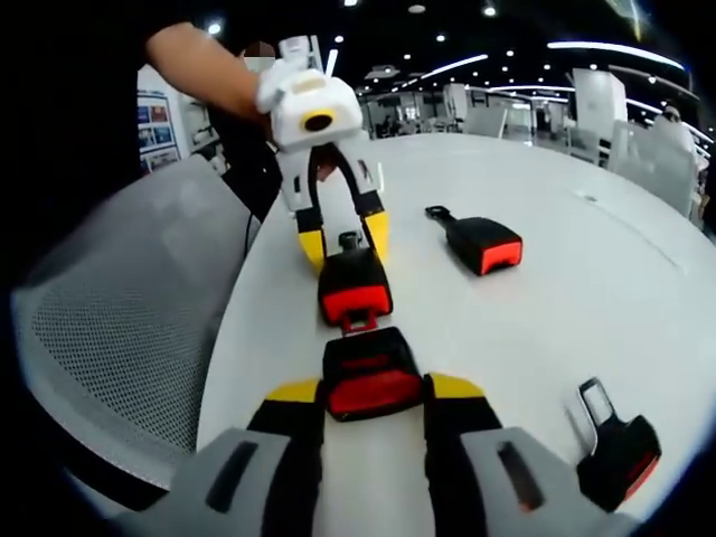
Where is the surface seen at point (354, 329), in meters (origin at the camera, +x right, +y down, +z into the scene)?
(-0.009, 0.037, 0.161)

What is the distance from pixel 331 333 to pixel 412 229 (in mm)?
166

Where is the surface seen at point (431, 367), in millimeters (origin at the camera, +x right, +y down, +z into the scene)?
(39, 56, 132)

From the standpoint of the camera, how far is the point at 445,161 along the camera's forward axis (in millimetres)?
587

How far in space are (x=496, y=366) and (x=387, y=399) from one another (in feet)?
0.234

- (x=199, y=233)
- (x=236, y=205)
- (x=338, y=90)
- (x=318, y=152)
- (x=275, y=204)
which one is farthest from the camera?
(x=275, y=204)

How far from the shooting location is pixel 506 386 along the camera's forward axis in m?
0.109

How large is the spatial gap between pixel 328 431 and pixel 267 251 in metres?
0.253

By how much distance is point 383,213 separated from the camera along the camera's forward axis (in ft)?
0.691

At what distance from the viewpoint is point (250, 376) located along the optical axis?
0.476 feet

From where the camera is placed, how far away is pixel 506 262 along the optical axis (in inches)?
7.11

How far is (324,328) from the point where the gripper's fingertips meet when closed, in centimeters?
6.4

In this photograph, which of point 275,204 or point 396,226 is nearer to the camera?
point 396,226

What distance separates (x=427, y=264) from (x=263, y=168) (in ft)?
3.725

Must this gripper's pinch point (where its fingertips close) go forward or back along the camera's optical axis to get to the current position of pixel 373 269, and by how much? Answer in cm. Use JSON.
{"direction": "forward", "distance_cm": 4.7}

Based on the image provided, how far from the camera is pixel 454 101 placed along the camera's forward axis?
4.641 metres

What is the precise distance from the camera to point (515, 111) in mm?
3964

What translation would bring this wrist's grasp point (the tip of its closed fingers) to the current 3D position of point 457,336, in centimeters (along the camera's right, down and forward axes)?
(5.6, -2.1, 2.1)

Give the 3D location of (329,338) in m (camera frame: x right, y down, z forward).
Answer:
(-0.027, 0.045, 0.165)

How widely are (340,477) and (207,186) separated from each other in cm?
42.4

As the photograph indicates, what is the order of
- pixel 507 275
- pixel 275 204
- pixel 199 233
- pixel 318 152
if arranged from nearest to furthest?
1. pixel 507 275
2. pixel 318 152
3. pixel 199 233
4. pixel 275 204

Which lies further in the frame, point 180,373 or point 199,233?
point 199,233

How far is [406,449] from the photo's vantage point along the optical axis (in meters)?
0.095

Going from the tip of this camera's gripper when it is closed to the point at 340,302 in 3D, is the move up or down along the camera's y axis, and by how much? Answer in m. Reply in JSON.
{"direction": "up", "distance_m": 0.044}

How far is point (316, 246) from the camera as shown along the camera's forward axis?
0.693 feet

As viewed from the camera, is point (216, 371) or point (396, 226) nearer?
point (216, 371)

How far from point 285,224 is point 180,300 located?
0.224m
